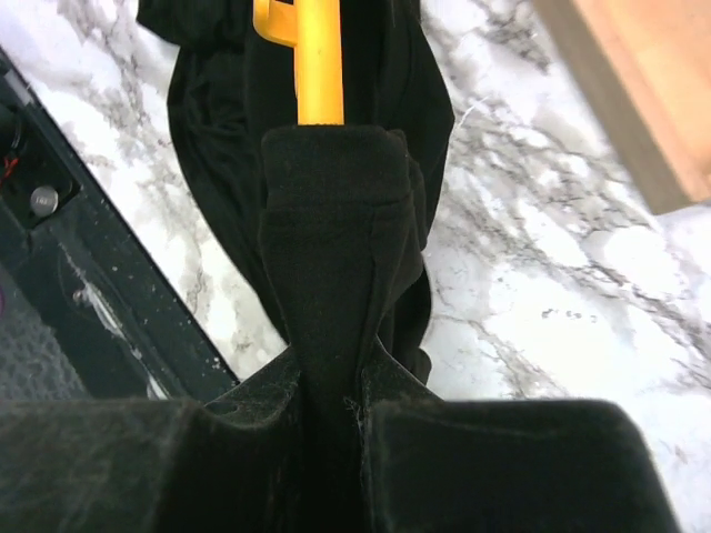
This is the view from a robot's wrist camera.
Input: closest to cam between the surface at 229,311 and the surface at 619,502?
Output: the surface at 619,502
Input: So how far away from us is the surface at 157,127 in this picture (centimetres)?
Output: 41.8 centimetres
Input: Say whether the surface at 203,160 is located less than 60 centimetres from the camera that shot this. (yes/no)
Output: yes
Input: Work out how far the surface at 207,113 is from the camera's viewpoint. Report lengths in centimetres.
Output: 39.0 centimetres
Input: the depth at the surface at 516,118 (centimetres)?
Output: 36.8 centimetres
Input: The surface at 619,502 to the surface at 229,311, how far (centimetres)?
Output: 39.5 centimetres
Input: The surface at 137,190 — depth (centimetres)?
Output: 41.8 centimetres
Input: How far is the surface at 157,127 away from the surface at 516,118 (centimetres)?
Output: 33.1 centimetres
